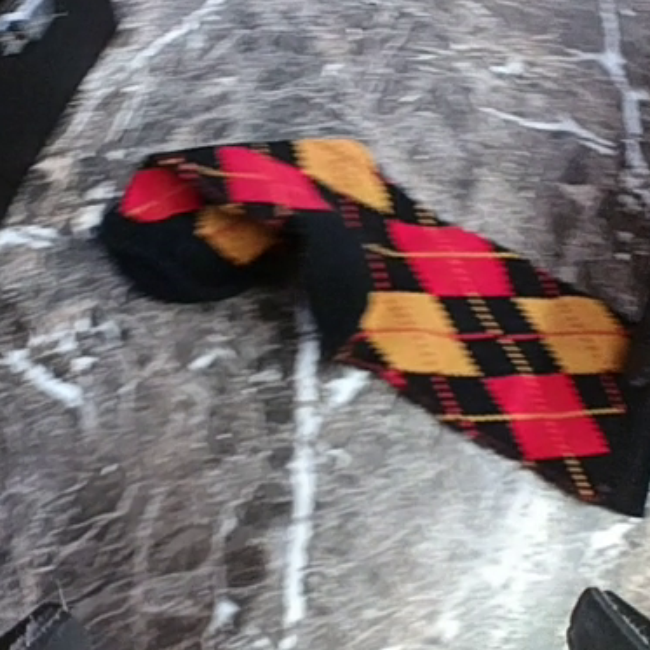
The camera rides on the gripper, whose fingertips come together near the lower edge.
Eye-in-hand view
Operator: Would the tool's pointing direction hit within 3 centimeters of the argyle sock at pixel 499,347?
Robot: No.
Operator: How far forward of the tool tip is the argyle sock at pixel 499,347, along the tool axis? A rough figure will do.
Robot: ~14 centimeters.
